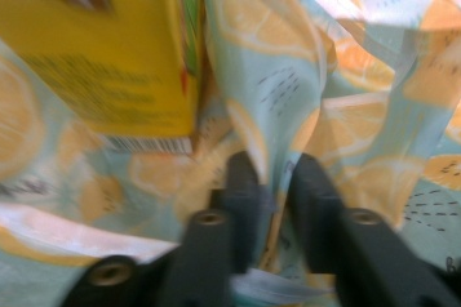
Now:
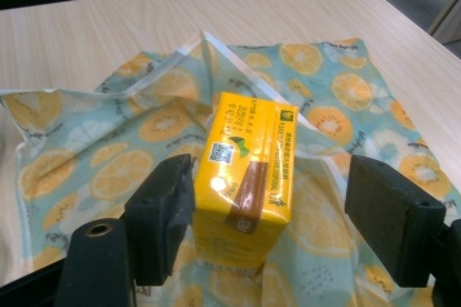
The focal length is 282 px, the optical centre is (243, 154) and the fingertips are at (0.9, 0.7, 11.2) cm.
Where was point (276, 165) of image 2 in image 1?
out of view
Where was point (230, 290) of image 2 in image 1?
[157, 175]
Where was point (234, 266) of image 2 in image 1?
[152, 135]
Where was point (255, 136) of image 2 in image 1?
out of view
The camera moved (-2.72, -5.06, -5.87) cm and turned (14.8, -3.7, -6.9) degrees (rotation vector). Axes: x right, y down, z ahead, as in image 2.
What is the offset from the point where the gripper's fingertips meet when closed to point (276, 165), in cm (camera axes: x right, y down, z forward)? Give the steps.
Match in image 1: out of view, so can't triangulate
Depth by eye ≈ 12.3 cm
Right of the camera = (x - centre x) · depth / focal length = (276 - 243) · 12.3 / 282 = 1.4 cm
Down from the camera = (y - centre y) · depth / focal length = (165 - 154) · 12.3 / 282 = 0.5 cm
From the fingertips = (right, down, depth) - fingertips = (1.4, 0.5, 12.3) - (0.9, 0.7, 11.2) = (0.5, -0.2, 1.1) cm
Between the fingers? maybe
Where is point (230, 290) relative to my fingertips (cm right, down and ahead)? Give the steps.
Match in image 1: (157, 175)
Lens distortion: small
Without the rotation = (157, 175) rotated by (-14.8, 3.7, 6.9) degrees = (166, 240)
Disparity in x = 166 - 230 = -64 px
Pixels from centre = 166 - 243 = -77 px
Depth = (focal length · move right - pixels from centre · move ahead) / disparity = (282 · (-2.72) - (-77) · (-5.87)) / (-64) = (-767.04 - 451.99) / (-64) = -1219.03 / (-64) = 19.0 cm
Right of the camera = (x - centre x) · depth / focal length = (230 - 243) · 19.0 / 282 = -0.9 cm
Down from the camera = (y - centre y) · depth / focal length = (290 - 154) · 19.0 / 282 = 9.2 cm
From the fingertips = (right, down, depth) - fingertips = (-0.9, 9.2, 19.0) - (0.9, 0.7, 11.2) = (-1.8, 8.5, 7.8) cm
Between the fingers? no
